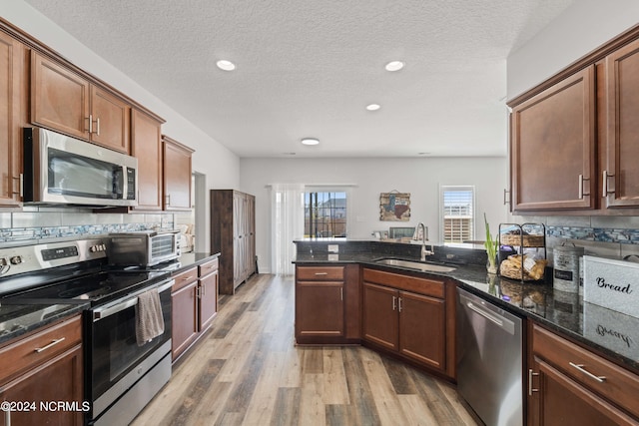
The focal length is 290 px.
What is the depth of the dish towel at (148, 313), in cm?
191.5
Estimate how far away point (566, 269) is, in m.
1.71
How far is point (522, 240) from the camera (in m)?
1.96
